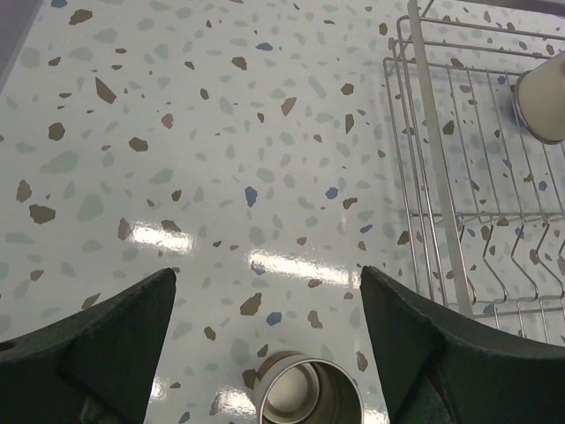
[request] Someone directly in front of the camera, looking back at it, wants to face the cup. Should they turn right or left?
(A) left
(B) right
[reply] A
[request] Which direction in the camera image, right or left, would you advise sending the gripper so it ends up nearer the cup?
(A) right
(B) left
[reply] A
